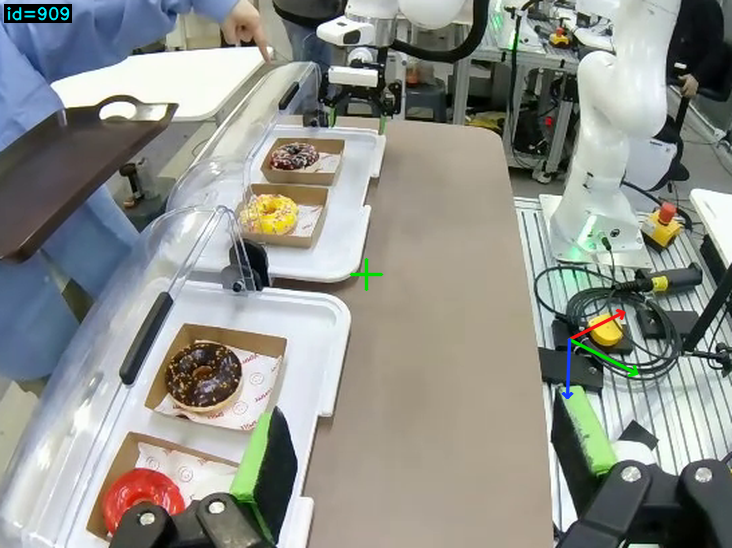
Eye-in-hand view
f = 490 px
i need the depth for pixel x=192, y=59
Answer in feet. about 5 feet
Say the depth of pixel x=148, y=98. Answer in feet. about 4 feet
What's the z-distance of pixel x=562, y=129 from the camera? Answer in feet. about 7 feet
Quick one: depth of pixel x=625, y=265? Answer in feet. about 3 feet
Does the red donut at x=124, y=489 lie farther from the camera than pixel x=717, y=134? nope
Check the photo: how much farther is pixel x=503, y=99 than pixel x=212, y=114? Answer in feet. about 5 feet
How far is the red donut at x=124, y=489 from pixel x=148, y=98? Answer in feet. about 4 feet
